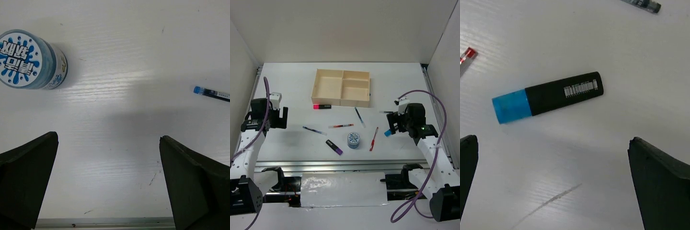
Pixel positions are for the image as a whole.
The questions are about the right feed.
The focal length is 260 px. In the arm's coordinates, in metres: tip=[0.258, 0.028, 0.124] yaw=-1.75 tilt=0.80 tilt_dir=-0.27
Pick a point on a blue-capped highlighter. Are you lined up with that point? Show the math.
Blue-capped highlighter: at (549, 97)
Where the gripper would land if lowered vertically: (546, 119)
Offset right in the picture ≈ 0.002 m
Offset up in the picture ≈ 0.024 m
Picture right, in the arm's axes = (cos(yaw), sin(yaw)) = (cos(-1.75), sin(-1.75)) = (-0.178, -0.984)
Picture up, in the arm's axes = (-sin(yaw), cos(yaw)) = (0.984, -0.178)
Move = offset right × picture right + offset up × picture up = 0.002 × (-0.178, -0.984) + 0.024 × (0.984, -0.178) = (0.023, -0.006) m
New position = tip + move = (0.258, 0.028) + (0.023, -0.006) = (0.281, 0.022) m
Length of the move = √(0.023² + (-0.006)²) = 0.024 m
Lined up (within 0.02 m)? 0.024 ≥ 0.02, so no
